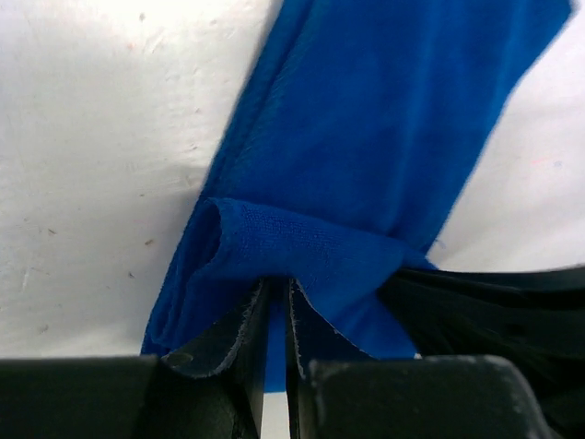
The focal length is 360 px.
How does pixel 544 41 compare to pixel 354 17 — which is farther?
pixel 544 41

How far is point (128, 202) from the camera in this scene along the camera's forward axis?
0.437 ft

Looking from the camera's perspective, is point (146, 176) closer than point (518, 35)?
Yes

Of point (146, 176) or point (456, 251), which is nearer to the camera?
point (146, 176)

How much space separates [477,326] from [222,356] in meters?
0.11

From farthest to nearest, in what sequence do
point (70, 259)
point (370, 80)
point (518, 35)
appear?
point (518, 35)
point (370, 80)
point (70, 259)

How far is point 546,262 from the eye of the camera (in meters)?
0.33

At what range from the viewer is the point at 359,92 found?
157 millimetres

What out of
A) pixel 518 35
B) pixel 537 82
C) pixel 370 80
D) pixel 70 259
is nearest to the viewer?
pixel 70 259

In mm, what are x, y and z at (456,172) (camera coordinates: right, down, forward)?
(93, -27, 202)

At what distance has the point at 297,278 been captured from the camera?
148 millimetres

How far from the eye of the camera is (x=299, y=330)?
0.306ft

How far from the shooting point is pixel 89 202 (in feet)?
0.42

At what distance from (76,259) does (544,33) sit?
0.26 metres

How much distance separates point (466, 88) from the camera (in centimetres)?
18.3

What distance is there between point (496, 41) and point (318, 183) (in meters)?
0.12

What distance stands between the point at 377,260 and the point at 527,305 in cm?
6.4

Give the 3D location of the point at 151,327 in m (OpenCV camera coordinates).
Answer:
(-0.059, 0.045, 0.149)

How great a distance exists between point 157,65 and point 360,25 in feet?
0.27

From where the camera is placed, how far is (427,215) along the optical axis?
0.20 meters

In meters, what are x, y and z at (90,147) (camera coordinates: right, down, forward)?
(-0.068, -0.024, 0.121)

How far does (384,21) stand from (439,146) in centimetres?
7.2

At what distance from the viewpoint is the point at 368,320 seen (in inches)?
7.63
